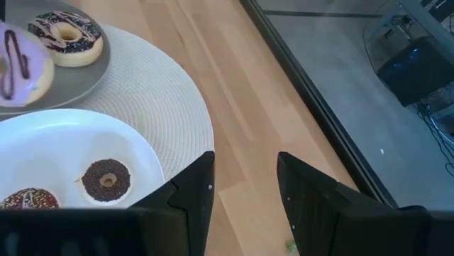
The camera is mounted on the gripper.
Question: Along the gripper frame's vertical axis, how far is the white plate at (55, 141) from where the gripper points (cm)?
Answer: Down: 4.9cm.

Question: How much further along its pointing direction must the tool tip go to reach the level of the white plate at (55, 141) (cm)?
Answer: 13.5cm.

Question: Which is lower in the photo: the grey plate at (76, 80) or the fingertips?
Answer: The fingertips.

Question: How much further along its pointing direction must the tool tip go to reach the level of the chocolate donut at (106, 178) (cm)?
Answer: 10.9cm.

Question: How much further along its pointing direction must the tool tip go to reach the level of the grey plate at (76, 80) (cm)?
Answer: 19.6cm.

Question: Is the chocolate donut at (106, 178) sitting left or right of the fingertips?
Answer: Left.

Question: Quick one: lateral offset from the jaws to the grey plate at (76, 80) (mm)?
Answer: Left: 201mm.

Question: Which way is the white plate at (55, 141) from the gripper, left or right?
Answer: Left.

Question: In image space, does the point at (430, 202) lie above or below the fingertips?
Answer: Below.

